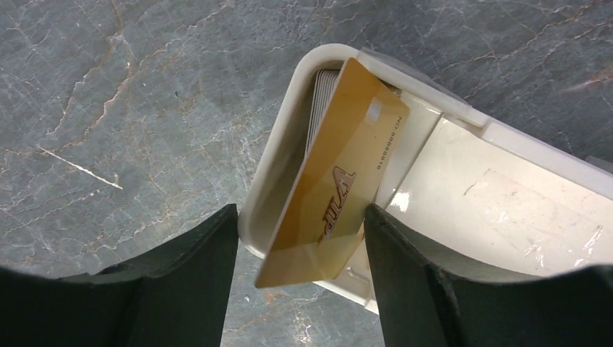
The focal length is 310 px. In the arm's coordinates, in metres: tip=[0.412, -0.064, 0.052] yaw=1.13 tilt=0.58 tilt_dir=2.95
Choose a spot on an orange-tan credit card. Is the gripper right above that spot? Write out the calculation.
Orange-tan credit card: pixel (339, 176)
Spot straight below the gripper: (301, 209)
Offset right in the picture ≈ 0.018 m
Offset up in the picture ≈ 0.024 m
Picture right, in the arm's axes = (cos(yaw), sin(yaw)) = (cos(1.13), sin(1.13)) = (0.427, 0.904)
Picture up, in the arm's axes = (-sin(yaw), cos(yaw)) = (-0.904, 0.427)
Move = offset right × picture right + offset up × picture up = 0.018 × (0.427, 0.904) + 0.024 × (-0.904, 0.427) = (-0.014, 0.027) m
Goal = tip + move = (0.412, -0.064) + (-0.014, 0.027) = (0.398, -0.037) m
Distance to move = √((-0.014)² + 0.027²) = 0.030 m
Lined up (within 0.02 m)? 0.030 ≥ 0.02, so no
